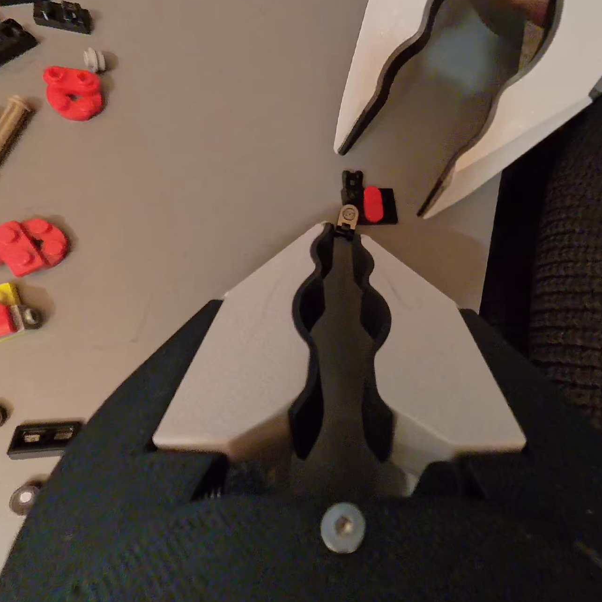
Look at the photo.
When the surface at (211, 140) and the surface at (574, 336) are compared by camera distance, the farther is the surface at (211, 140).
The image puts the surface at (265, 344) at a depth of 8.7 cm.
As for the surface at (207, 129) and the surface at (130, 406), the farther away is the surface at (207, 129).
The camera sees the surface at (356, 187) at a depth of 15.6 cm.
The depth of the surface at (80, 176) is 13.8 cm.
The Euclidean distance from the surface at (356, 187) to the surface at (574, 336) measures 10.2 cm.
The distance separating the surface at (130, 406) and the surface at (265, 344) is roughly 2.8 cm.
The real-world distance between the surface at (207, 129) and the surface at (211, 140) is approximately 0.5 cm.
